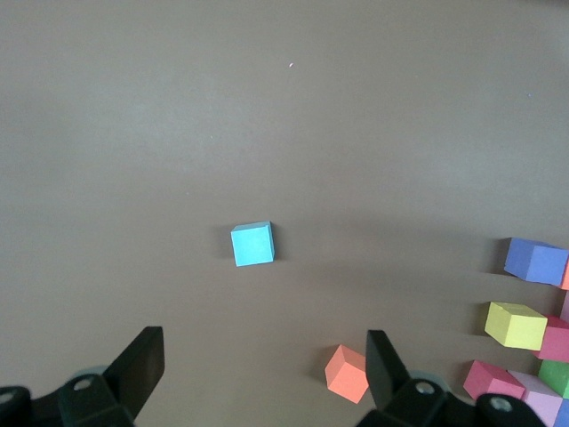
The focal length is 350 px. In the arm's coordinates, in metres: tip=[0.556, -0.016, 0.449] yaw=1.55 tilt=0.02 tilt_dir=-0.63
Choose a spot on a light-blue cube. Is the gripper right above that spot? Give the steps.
Light-blue cube: at (253, 248)
Spot straight below the gripper: (284, 225)
Error right in the image ≈ -0.049 m
Error up in the image ≈ -0.029 m
Image right, in the arm's axes = (cos(yaw), sin(yaw)) = (cos(1.55), sin(1.55)) = (0.021, 1.000)
Image up, in the arm's axes = (-sin(yaw), cos(yaw)) = (-1.000, 0.021)
Move = error right · image right + error up · image up = -0.049 · (0.021, 1.000) + (-0.029) · (-1.000, 0.021) = (0.028, -0.050) m
New position = tip + move = (0.556, -0.016) + (0.028, -0.050) = (0.584, -0.066) m
Length of the move = √(0.028² + (-0.050)²) = 0.057 m
Lined up (within 0.02 m)? 0.057 ≥ 0.02, so no
